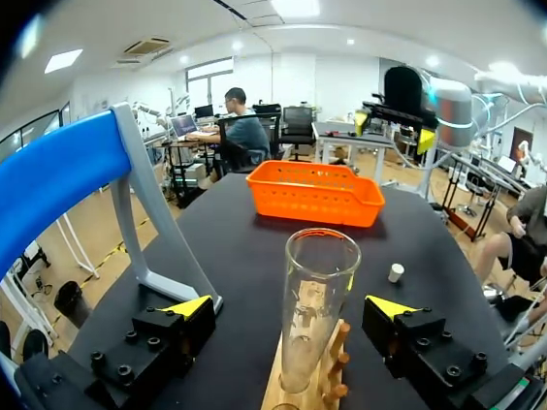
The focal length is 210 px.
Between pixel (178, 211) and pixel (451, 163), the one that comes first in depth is pixel (178, 211).
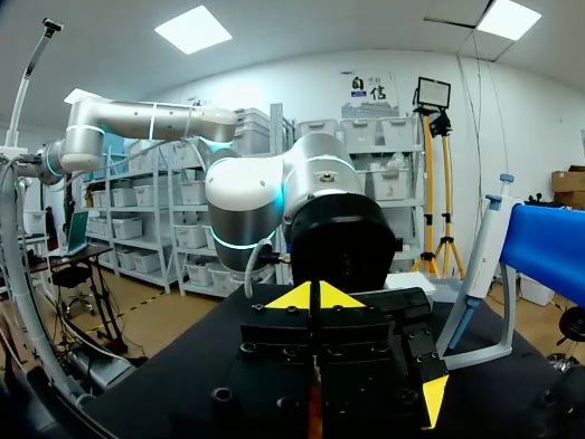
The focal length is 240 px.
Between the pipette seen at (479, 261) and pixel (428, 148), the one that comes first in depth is the pipette seen at (479, 261).
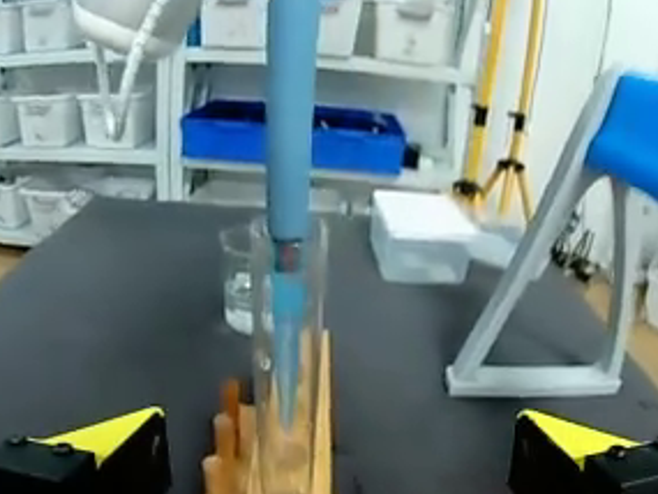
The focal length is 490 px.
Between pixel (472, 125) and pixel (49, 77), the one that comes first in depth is pixel (472, 125).
